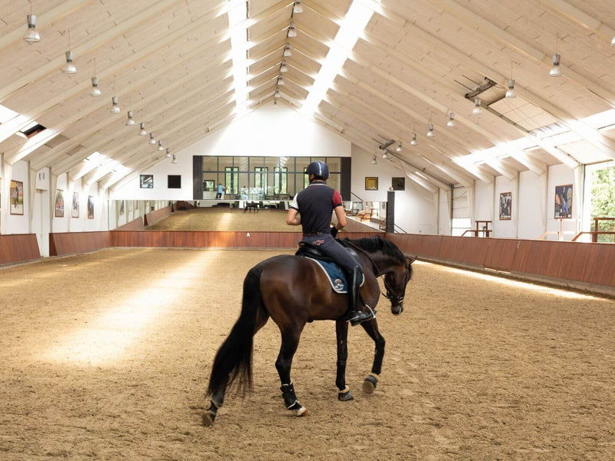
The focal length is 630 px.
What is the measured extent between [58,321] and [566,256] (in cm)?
1192

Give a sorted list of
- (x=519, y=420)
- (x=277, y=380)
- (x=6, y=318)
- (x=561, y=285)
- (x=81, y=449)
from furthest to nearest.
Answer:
(x=561, y=285) > (x=6, y=318) > (x=277, y=380) > (x=519, y=420) > (x=81, y=449)

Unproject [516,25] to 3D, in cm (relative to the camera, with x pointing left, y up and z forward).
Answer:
(-507, 499, 1574)

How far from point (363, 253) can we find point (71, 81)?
15.7 m

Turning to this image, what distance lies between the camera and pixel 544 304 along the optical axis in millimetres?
11846

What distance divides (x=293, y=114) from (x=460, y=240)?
17.7 meters

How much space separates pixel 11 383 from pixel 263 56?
22.9 m

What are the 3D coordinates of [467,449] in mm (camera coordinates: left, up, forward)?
(-971, -1336, 3927)

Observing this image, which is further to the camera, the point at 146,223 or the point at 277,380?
the point at 146,223

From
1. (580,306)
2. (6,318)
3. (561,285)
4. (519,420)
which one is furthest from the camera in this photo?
(561,285)

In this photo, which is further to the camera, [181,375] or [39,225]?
[39,225]

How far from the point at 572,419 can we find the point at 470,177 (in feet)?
101

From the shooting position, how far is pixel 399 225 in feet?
136

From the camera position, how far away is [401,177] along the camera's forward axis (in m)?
40.9

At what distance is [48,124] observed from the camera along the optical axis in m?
21.6

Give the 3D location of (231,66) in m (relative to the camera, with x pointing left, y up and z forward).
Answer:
(3.14, 6.73, 25.71)

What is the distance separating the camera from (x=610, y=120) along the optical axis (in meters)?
20.0

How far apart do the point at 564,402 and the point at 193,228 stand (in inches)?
1299

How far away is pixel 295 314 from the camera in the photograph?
4.63 metres

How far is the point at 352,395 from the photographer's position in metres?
5.15

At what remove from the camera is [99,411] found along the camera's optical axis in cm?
453

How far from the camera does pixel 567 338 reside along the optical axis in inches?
324
